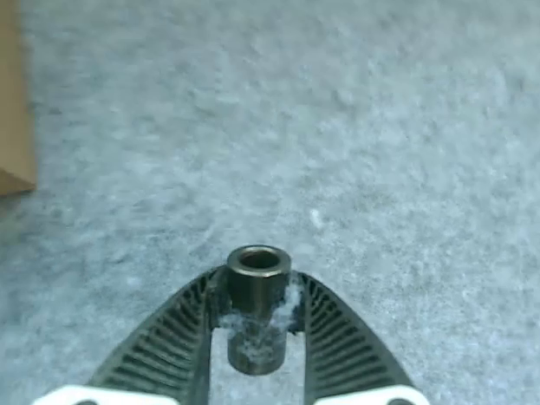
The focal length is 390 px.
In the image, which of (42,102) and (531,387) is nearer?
(531,387)

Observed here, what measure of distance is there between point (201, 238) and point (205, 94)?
0.077 metres

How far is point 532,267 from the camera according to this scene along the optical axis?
17.7cm

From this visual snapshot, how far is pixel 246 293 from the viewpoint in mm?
105

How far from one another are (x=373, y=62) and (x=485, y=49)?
0.194 ft

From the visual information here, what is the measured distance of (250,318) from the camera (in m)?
0.107

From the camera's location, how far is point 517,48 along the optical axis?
7.94 inches

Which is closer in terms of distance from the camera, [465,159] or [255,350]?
[255,350]

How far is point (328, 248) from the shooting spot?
0.612 ft

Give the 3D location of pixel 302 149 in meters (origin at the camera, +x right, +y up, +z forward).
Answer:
(0.017, 0.027, 0.199)

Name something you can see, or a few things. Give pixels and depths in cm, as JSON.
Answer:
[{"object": "dark sleeve", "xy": [257, 295], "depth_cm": 10.4}]

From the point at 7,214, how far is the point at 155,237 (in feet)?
0.256

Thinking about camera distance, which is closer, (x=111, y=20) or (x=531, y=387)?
(x=531, y=387)

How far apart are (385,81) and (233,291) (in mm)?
148

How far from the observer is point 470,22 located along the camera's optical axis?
207 millimetres

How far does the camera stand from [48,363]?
18.3 cm

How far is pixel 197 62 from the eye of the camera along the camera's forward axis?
21.5 cm

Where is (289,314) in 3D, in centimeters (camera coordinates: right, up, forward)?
(0.6, -3.1, 10.8)
